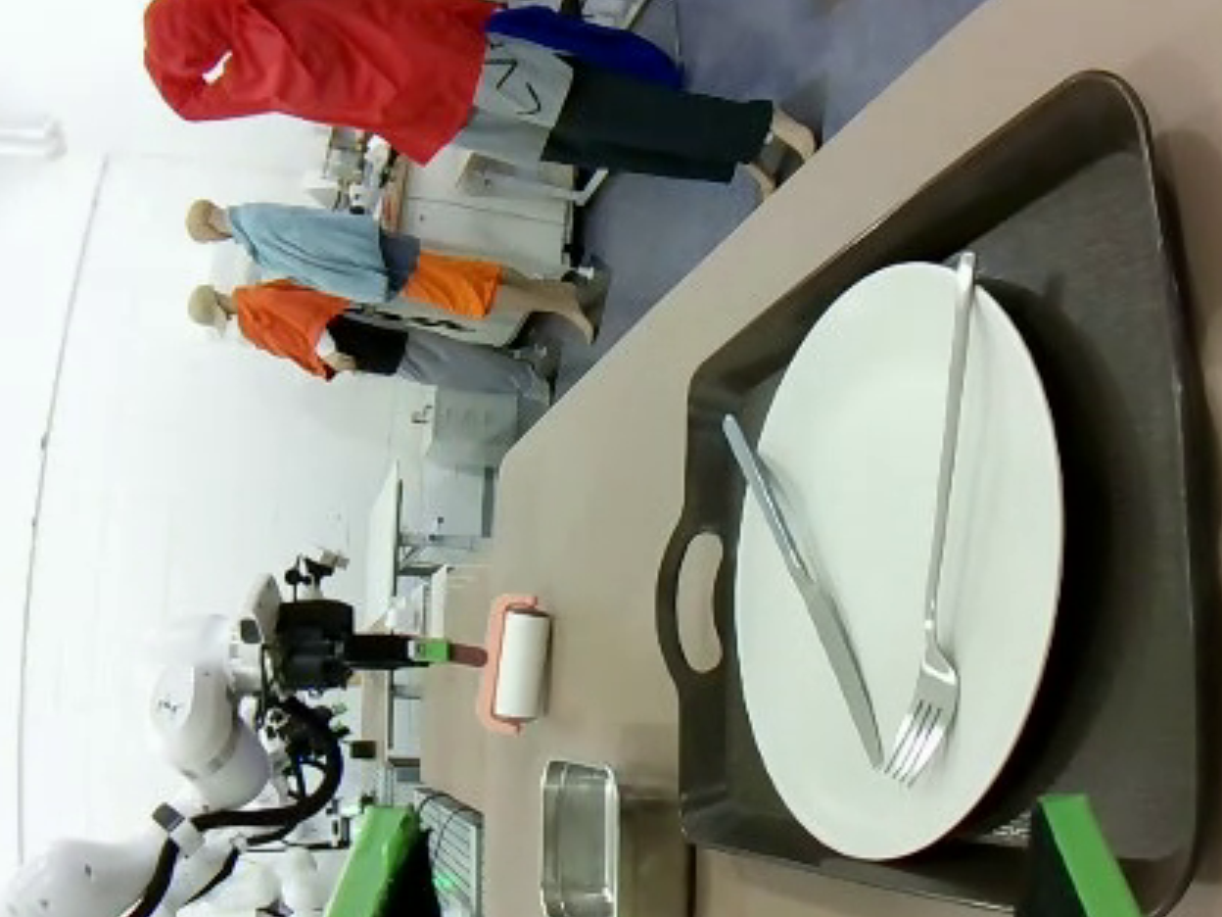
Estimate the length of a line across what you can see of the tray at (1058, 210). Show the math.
Real size: about 29.7 cm
Edge pixels: (937, 177), (937, 897)
Size in the image = 897 - 177 = 720 px
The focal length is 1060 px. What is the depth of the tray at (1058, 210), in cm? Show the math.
Depth = focal length * real size / size in the image = 1060 * 29.7 / 720 = 43.7 cm
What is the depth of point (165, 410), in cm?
413.1
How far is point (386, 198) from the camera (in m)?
4.015
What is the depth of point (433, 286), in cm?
403.4
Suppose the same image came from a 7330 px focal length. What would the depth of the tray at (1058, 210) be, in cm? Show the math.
Depth = focal length * real size / size in the image = 7330 * 29.7 / 720 = 302.4 cm
